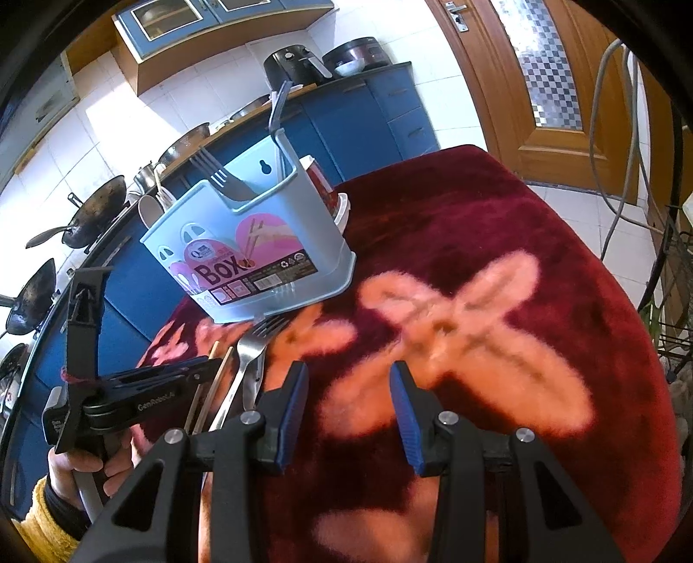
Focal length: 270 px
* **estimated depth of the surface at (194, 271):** 22.9 cm
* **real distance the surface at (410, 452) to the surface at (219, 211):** 19.8 cm
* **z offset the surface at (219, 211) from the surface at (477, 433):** 11.3 cm
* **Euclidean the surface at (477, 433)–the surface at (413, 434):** 2.1 cm
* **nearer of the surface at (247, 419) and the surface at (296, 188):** The surface at (247, 419)
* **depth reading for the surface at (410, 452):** 7.6 cm
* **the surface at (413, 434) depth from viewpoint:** 7.6 cm
